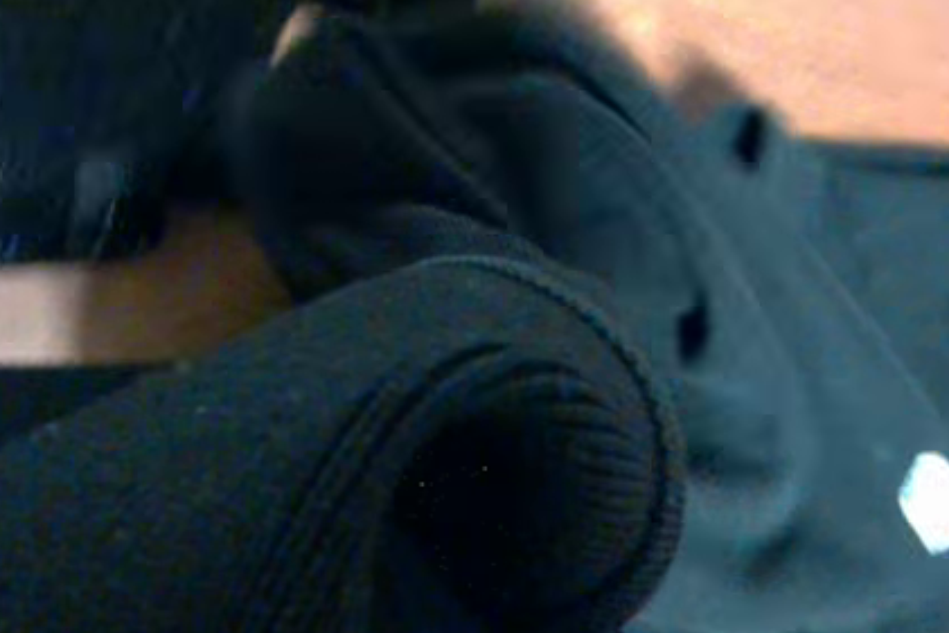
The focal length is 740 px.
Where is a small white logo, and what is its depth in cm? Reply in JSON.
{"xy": [936, 487], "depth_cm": 28.2}
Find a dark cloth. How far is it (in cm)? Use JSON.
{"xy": [298, 546], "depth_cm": 5.9}
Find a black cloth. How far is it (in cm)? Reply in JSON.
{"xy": [7, 70], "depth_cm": 14.6}
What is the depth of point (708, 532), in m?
0.248
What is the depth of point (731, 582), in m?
0.252
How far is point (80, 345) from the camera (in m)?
0.204
